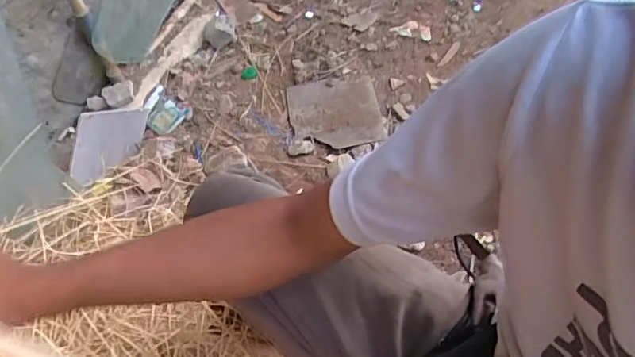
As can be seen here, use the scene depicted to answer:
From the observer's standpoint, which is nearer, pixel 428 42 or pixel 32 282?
pixel 32 282

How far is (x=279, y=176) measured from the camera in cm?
108.7

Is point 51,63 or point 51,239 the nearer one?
point 51,239

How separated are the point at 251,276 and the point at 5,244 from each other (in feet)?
2.210

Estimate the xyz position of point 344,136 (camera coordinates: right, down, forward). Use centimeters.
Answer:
(6.4, -9.9, 117.1)

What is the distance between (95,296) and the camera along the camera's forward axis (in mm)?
433

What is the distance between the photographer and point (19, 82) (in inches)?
38.79

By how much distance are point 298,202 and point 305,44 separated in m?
0.964

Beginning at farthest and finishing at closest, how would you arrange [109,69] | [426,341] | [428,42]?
[428,42], [109,69], [426,341]

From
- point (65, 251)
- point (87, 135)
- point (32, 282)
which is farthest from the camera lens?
point (87, 135)

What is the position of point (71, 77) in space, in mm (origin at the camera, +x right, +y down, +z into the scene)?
(-543, -224, 1114)

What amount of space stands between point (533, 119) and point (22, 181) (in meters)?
0.925

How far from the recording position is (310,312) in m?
0.516

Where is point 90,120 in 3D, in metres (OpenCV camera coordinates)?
(-0.459, -0.118, 1.017)

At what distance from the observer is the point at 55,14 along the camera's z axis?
3.401 feet

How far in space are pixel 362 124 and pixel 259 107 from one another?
25.3 cm

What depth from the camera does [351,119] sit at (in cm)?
119.6

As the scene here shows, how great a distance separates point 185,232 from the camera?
44.2cm

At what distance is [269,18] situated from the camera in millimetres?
1377

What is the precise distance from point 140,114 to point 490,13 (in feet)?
3.245

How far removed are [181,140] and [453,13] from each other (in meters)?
0.838

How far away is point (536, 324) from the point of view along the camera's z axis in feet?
1.272

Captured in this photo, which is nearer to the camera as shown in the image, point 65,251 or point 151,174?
point 65,251
